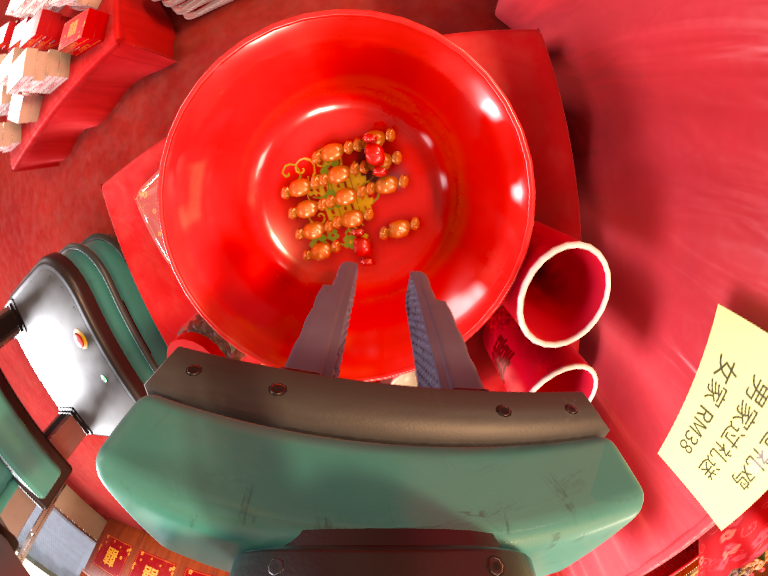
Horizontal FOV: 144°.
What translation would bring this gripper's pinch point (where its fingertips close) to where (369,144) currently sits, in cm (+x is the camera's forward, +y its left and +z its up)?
(9.0, 1.4, 14.8)

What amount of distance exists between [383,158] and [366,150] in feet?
0.066

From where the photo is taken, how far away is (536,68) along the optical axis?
30.5 cm

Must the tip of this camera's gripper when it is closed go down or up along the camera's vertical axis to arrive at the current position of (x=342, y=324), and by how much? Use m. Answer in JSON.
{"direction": "down", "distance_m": 0.019}

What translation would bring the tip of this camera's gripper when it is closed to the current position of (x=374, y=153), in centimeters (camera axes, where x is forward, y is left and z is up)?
(8.9, 0.9, 13.7)

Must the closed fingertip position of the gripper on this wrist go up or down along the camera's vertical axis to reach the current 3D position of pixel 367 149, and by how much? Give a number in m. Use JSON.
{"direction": "up", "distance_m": 0.142}

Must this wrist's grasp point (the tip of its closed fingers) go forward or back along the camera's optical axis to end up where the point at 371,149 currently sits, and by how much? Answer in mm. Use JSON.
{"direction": "forward", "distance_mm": 88}

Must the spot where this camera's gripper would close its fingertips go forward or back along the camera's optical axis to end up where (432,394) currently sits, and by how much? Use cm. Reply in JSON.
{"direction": "back", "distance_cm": 13.2}

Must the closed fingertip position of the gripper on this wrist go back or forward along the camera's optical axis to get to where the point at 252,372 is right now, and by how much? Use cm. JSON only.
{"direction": "back", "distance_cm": 13.6}

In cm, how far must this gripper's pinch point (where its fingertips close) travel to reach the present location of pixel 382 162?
16.3

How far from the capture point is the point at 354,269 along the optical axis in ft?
0.621

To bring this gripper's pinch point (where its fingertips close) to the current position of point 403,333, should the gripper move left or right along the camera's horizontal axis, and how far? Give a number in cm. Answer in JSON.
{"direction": "right", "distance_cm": 2.2}

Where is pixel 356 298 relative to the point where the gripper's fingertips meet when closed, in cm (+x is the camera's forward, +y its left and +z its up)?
(16.8, 3.3, -1.6)

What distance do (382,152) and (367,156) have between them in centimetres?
1.6

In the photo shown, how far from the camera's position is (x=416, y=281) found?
186mm

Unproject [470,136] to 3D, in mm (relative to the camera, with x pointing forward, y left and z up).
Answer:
(251, -80, 141)

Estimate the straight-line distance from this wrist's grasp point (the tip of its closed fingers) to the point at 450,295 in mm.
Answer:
119

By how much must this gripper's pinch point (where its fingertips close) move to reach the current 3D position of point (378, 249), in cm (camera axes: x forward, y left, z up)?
(16.6, 0.5, 4.4)

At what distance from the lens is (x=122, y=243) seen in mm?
394

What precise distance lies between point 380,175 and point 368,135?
46 mm
